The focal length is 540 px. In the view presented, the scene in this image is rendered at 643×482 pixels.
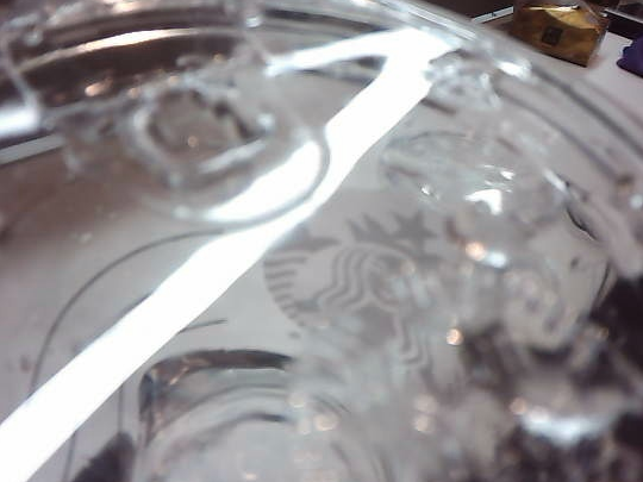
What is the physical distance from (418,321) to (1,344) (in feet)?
0.435

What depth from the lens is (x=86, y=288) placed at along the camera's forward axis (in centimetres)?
18.5

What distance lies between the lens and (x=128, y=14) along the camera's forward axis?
0.345m

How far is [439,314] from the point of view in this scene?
0.193 m

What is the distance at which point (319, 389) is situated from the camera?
0.536ft

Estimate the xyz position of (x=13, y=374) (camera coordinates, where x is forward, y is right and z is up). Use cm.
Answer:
(15.9, -8.9, -3.9)

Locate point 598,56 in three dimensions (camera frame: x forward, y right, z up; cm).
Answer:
(90.9, 46.8, 31.2)

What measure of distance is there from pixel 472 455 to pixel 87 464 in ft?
0.342

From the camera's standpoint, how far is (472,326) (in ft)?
0.629

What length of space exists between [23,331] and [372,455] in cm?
11.3

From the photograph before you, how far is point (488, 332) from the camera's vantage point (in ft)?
0.628

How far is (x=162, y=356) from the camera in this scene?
166 millimetres

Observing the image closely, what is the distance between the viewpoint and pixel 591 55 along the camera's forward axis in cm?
84.1

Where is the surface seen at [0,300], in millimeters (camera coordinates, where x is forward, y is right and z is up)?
(180, -105, -19)

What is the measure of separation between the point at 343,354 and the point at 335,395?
1.6 centimetres

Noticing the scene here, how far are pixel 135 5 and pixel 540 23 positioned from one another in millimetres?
718

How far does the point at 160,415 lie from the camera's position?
5.96 inches
